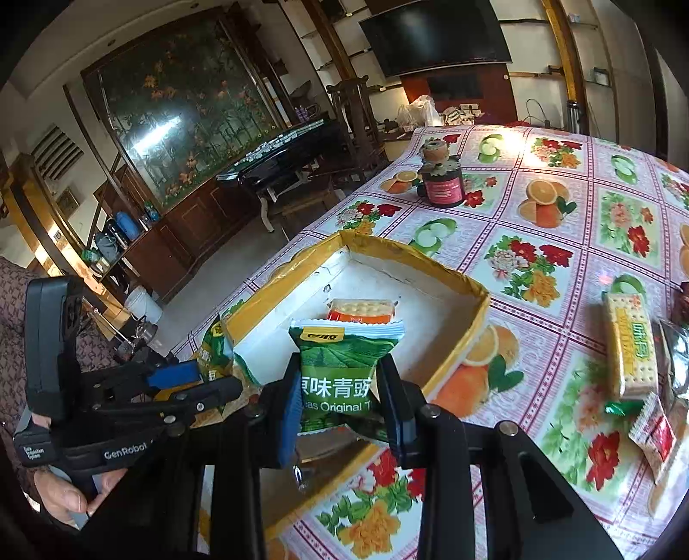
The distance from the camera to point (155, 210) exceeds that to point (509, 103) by 0.73 m.
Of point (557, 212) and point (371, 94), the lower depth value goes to point (557, 212).
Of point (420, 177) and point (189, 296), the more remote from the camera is point (189, 296).
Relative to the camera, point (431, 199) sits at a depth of 0.34 m.
